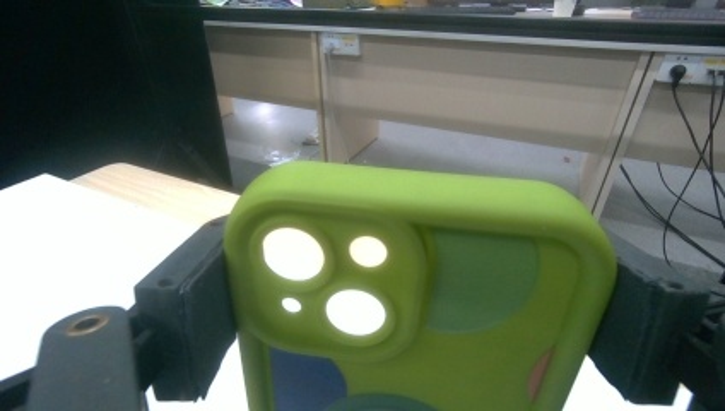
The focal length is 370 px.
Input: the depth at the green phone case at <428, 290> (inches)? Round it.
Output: 3in
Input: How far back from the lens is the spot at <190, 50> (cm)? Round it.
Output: 128cm
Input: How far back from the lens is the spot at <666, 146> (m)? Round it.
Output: 1.19m
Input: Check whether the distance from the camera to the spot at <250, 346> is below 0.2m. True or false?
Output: True
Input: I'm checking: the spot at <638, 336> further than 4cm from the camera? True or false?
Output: True
